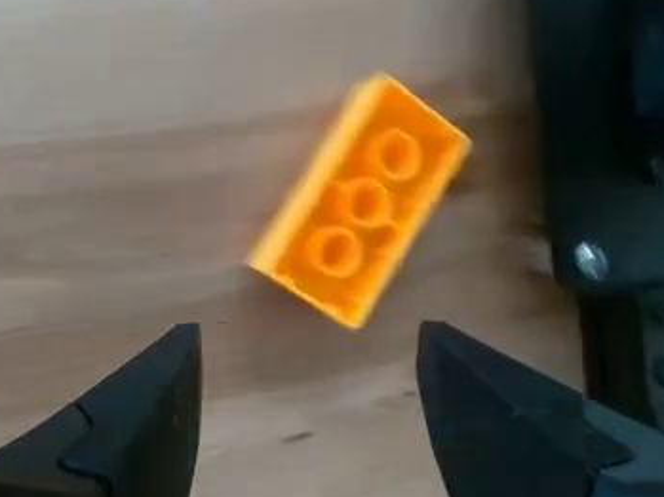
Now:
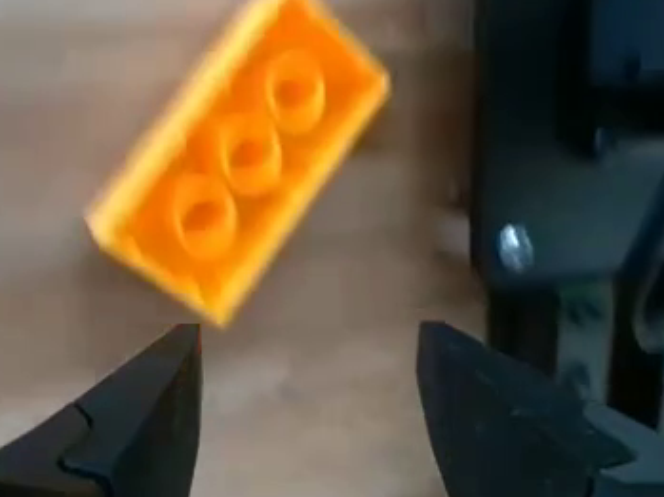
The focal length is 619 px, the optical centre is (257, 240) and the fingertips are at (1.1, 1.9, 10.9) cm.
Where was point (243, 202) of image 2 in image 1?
[365, 238]
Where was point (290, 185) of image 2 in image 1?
[400, 223]
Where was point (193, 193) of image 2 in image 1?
[326, 234]
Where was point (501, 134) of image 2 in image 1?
[566, 170]
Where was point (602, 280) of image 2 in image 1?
out of view
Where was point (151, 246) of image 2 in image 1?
[299, 276]
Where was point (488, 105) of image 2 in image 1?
[554, 150]
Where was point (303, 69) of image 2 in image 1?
[400, 140]
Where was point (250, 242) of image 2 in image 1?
[374, 269]
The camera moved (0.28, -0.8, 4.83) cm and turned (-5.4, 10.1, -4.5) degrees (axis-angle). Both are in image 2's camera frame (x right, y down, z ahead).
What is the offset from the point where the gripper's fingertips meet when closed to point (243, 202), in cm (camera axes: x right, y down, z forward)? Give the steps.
In image 1: (365, 238)
Lens distortion: small
Without the rotation = (365, 238) rotated by (5.4, -10.1, 4.5) degrees = (257, 184)
Shift in y = 184 − 202 = -18 px
Pixels from centre = 184 − 240 = -56 px
Depth = (focal length × move down − pixels from centre × move ahead) / shift = (619 × (-0.8) − (-56) × 4.83) / (-18) = (-495.2 − (-270.48)) / (-18) = -224.72 / (-18) = 12.5 cm
Right of the camera = (x − centre x) × depth / focal length = (243 − 257) × 12.5 / 619 = -0.3 cm
Down from the camera = (y − centre y) × depth / focal length = (202 − 240) × 12.5 / 619 = -0.8 cm
From the fingertips = (right, down, depth) − fingertips = (-0.3, -0.8, 12.5) − (1.1, 1.9, 10.9) = (-1.4, -2.7, 1.6) cm
Between the fingers? no
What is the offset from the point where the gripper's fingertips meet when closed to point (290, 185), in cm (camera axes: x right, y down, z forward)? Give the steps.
In image 1: (400, 223)
Lens distortion: small
Without the rotation = (400, 223) rotated by (5.4, -10.1, 4.5) degrees = (292, 172)
Shift in y = 172 − 185 = -13 px
Pixels from centre = 172 − 240 = -68 px
Depth = (focal length × move down − pixels from centre × move ahead) / shift = (619 × (-0.8) − (-68) × 4.83) / (-13) = (-495.2 − (-328.44)) / (-13) = -166.76 / (-13) = 12.8 cm
Right of the camera = (x − centre x) × depth / focal length = (290 − 257) × 12.8 / 619 = 0.7 cm
Down from the camera = (y − centre y) × depth / focal length = (185 − 240) × 12.8 / 619 = -1.1 cm
From the fingertips = (right, down, depth) − fingertips = (0.7, -1.1, 12.8) − (1.1, 1.9, 10.9) = (-0.4, -3.0, 1.9) cm
Between the fingers? no
